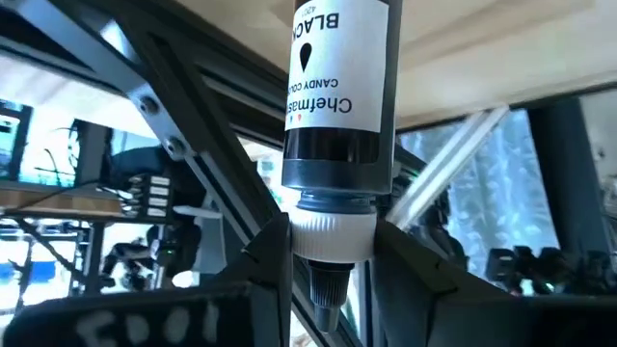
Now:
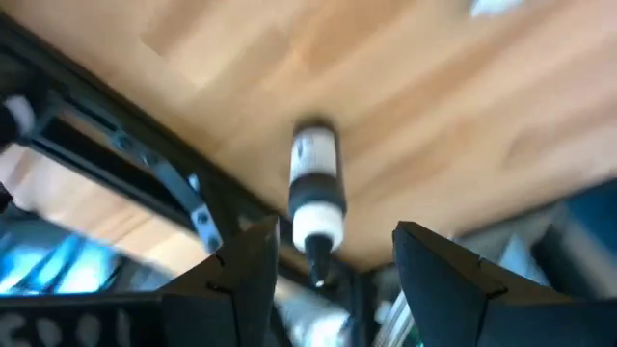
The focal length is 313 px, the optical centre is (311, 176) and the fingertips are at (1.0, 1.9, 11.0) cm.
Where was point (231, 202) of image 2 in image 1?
[189, 62]
